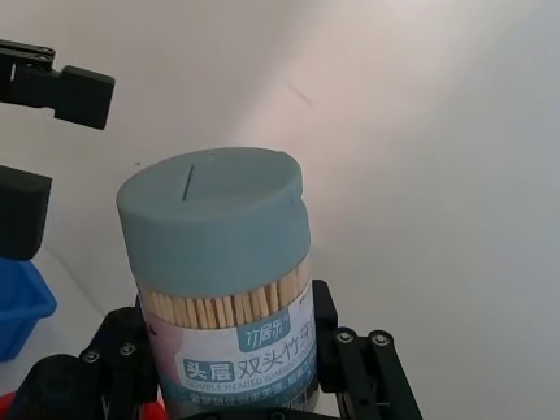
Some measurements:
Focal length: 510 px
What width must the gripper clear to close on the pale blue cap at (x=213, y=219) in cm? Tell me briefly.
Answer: The pale blue cap at (x=213, y=219): about 4.2 centimeters.
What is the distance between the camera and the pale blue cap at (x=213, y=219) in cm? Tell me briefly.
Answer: It's about 10.5 centimeters away.
